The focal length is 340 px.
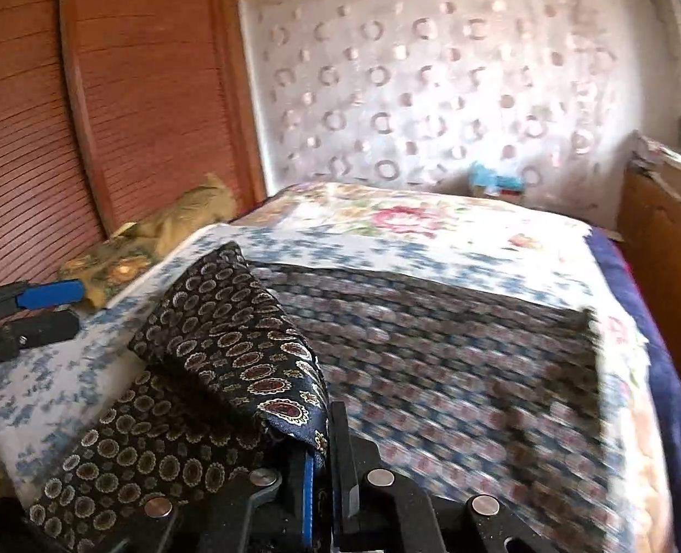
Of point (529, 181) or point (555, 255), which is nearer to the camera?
point (555, 255)

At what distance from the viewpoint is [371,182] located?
84.14 inches

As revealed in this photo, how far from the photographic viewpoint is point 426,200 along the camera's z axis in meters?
1.35

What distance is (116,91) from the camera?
2.298 feet

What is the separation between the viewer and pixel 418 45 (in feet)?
5.20

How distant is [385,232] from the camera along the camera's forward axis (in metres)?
1.12

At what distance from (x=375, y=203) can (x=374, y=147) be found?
33.20 inches

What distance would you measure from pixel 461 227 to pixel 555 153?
3.665 ft

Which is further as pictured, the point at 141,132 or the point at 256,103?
the point at 256,103

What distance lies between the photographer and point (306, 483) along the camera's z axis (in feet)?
0.24

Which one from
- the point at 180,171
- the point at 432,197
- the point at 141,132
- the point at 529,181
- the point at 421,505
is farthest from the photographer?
the point at 529,181

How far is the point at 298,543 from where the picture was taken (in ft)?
0.18

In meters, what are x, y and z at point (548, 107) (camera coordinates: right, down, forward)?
(1.168, -1.002, 1.498)

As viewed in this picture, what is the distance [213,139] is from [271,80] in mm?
1154

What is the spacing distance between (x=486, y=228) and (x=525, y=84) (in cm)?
112.7

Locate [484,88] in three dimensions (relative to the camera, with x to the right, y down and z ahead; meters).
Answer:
(0.811, -1.090, 1.597)

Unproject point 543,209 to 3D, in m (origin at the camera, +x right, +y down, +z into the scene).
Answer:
(1.232, -0.452, 1.794)

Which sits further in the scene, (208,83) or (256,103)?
(256,103)

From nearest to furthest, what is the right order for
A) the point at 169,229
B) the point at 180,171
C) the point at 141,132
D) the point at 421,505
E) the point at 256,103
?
the point at 421,505
the point at 169,229
the point at 141,132
the point at 180,171
the point at 256,103

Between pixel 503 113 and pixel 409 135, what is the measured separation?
0.59m

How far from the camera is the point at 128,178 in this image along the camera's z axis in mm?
806

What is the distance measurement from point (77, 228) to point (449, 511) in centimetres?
95.2

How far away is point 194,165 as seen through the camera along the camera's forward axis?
3.477 ft
